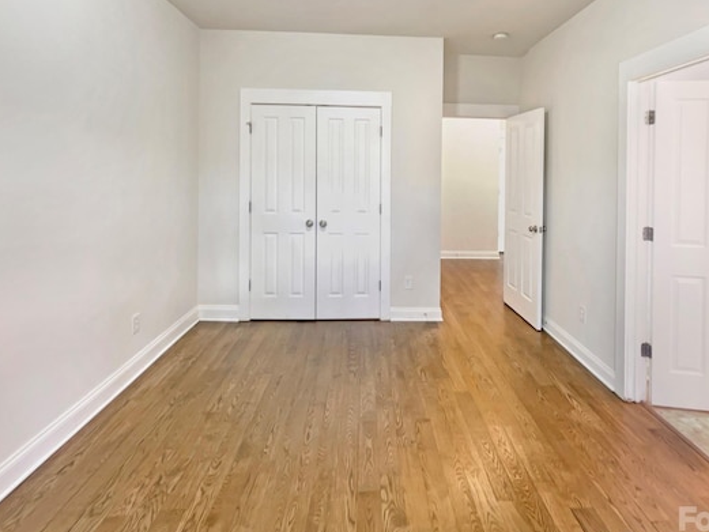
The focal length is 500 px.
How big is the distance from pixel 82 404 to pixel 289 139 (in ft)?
9.27

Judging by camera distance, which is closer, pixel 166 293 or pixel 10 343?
pixel 10 343

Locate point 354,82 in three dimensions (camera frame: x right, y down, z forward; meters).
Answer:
(0.01, -1.69, 4.61)

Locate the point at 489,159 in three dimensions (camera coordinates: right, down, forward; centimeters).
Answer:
(251, -197, 921)

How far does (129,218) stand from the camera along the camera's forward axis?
3.37 metres

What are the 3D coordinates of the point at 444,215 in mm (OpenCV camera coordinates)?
(1675, -935, 9249)

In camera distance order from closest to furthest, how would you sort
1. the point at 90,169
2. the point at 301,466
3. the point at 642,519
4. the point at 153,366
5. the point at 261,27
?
the point at 642,519, the point at 301,466, the point at 90,169, the point at 153,366, the point at 261,27

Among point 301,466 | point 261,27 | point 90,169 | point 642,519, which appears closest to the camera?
point 642,519

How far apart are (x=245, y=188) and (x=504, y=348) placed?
8.90 ft

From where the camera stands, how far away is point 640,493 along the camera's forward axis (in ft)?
6.84

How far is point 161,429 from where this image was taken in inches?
108

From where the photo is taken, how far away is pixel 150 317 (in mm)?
3736

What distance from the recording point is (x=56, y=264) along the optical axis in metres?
2.57

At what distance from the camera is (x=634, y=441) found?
2523 millimetres

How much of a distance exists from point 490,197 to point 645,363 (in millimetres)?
6568

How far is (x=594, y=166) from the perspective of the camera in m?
3.50

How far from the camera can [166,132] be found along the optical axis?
3.96 m

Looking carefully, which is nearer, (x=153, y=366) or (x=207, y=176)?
(x=153, y=366)

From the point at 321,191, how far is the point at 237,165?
81cm

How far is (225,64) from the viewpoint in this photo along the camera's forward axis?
4.62m

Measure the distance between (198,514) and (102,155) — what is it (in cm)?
206

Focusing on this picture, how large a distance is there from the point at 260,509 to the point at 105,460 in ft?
2.94

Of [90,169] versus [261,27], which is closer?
[90,169]
